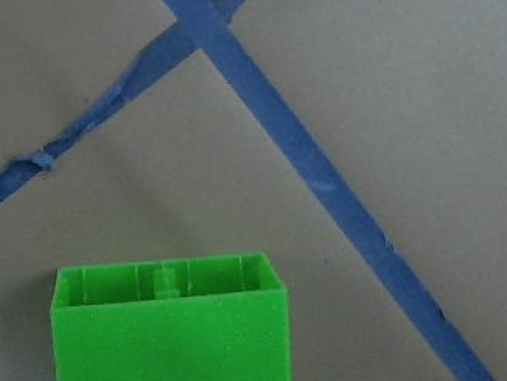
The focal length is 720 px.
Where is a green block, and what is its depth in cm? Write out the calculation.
Location: (176, 342)
Opposite edges: (58, 377), (288, 360)
Apparent span = √((288 - 58)² + (377 - 360)²) = 231 px
True span ≈ 6.0 cm
Distance = focal length · true span / apparent span = 720 · 6.0 / 231 = 18.7 cm
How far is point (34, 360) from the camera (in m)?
0.221
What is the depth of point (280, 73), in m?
0.211
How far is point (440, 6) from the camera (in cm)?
21.0
